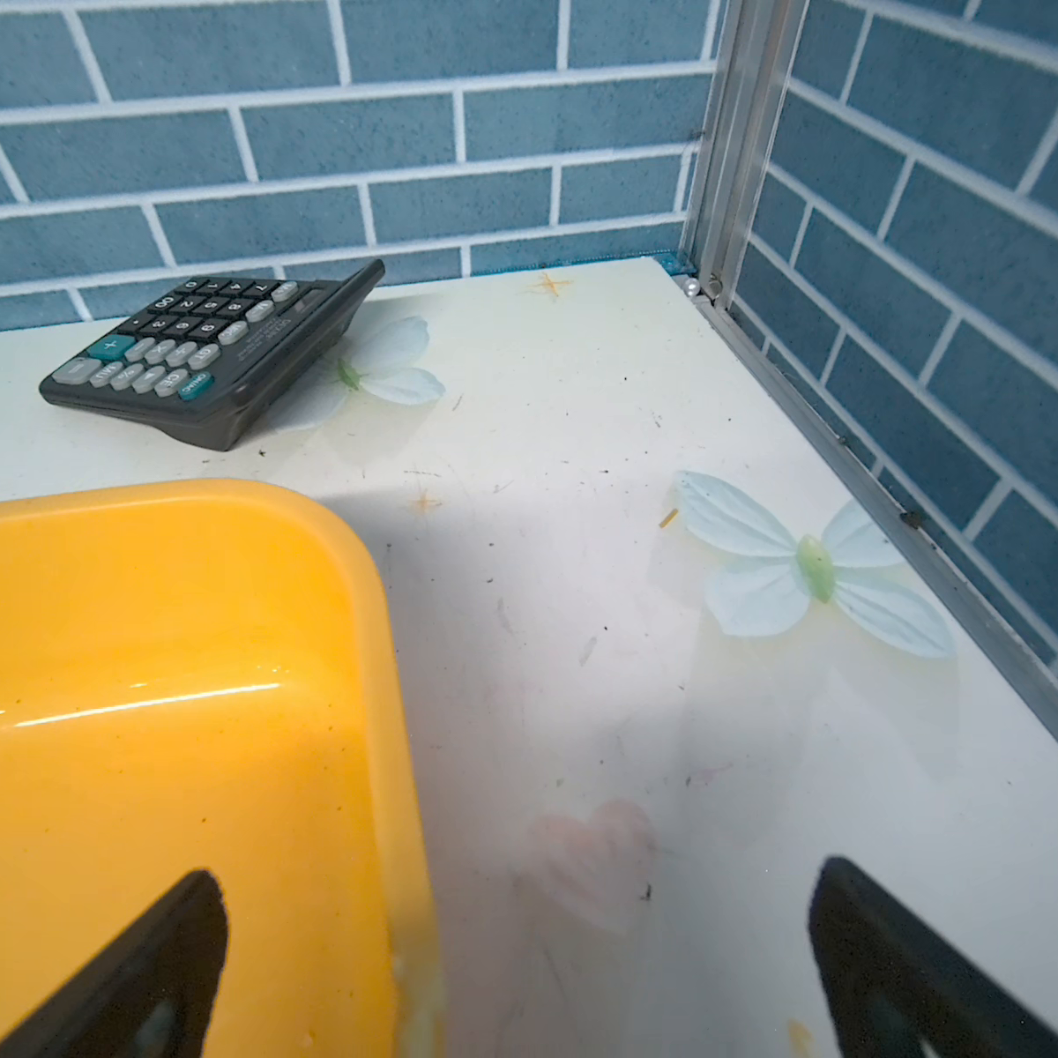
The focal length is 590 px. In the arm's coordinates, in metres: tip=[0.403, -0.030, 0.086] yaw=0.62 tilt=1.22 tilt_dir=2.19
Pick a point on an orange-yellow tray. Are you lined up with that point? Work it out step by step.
Orange-yellow tray: at (14, 641)
Going straight down, the gripper lands at: (507, 981)
Gap right in the picture ≈ -0.145 m
Gap up in the picture ≈ 0.071 m
Picture right, in the arm's axes = (cos(yaw), sin(yaw)) = (cos(0.62), sin(0.62)) = (0.814, 0.581)
Picture up, in the arm's axes = (-sin(yaw), cos(yaw)) = (-0.581, 0.814)
Move = gap right × picture right + gap up × picture up = -0.145 × (0.814, 0.581) + 0.071 × (-0.581, 0.814) = (-0.159, -0.026) m
New position = tip + move = (0.403, -0.030) + (-0.159, -0.026) = (0.244, -0.056) m
Length of the move = √((-0.159)² + (-0.026)²) = 0.161 m
Lined up (within 0.02 m)? 0.161 ≥ 0.02, so no
